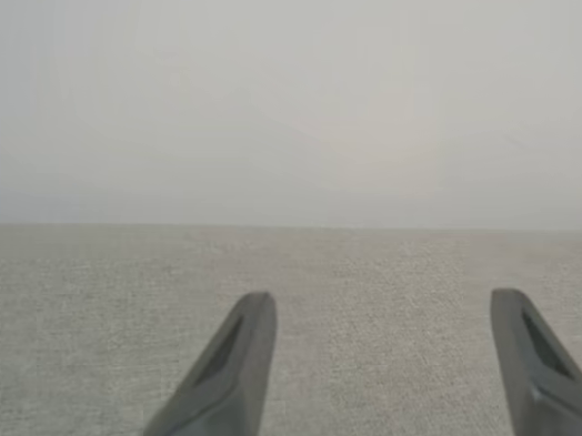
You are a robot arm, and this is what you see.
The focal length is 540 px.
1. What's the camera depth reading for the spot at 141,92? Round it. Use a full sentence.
The distance from the camera to the spot at 141,92 is 18 inches.
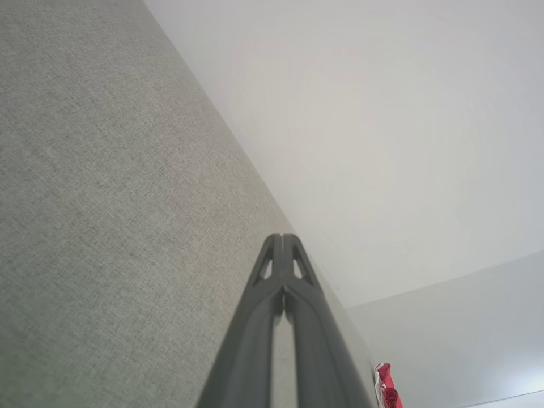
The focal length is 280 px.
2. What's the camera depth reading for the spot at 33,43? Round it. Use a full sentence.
The distance from the camera to the spot at 33,43 is 8 inches.
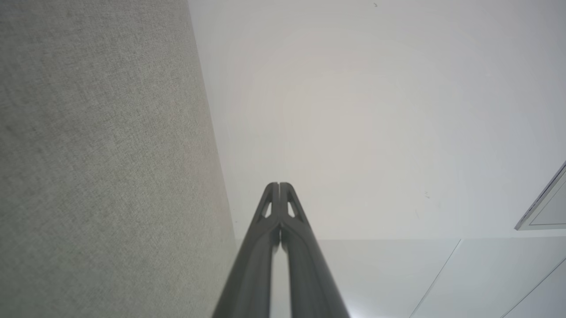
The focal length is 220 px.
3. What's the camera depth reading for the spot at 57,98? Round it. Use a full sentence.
The distance from the camera to the spot at 57,98 is 5 inches.
